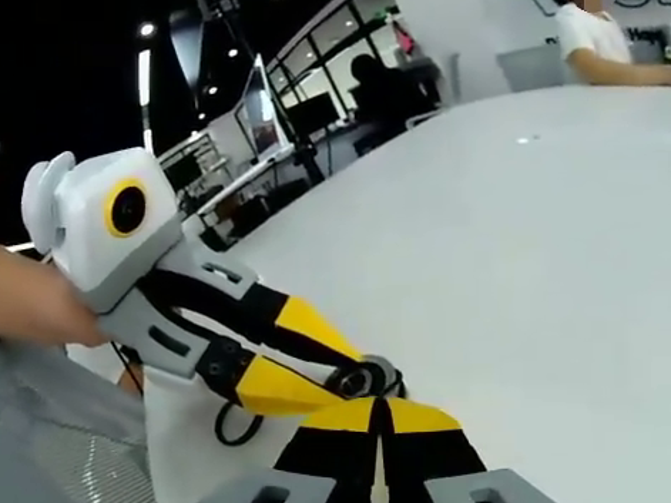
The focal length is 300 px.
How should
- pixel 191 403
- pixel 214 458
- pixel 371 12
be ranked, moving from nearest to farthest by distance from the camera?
pixel 214 458 < pixel 191 403 < pixel 371 12

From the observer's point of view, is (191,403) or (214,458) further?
(191,403)

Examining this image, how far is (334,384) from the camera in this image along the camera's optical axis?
0.459 feet

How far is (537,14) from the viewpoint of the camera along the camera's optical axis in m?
1.198

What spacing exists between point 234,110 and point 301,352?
518.4 centimetres

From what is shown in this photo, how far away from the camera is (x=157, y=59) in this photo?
2.245 metres

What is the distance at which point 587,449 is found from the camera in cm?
6.5

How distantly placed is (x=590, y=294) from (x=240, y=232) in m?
3.211

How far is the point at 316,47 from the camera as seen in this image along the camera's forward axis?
338.7 centimetres

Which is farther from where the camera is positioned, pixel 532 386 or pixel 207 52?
pixel 207 52

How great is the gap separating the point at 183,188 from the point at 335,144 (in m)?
1.863

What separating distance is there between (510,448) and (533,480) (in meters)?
0.019

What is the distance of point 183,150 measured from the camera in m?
4.102

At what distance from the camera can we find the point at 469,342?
0.145 meters

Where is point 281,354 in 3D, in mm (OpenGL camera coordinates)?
(-42, -76, -215)

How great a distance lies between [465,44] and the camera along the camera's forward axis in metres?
1.656

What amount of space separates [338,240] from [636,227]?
297 millimetres

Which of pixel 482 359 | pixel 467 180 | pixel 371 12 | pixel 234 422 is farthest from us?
pixel 371 12

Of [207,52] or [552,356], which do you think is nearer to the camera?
[552,356]

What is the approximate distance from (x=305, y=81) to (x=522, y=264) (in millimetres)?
4430

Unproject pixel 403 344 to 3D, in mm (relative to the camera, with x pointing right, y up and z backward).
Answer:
(39, -55, -169)

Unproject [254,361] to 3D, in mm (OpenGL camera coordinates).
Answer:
(-37, -48, -124)

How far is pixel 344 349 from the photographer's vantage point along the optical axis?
14.2 cm
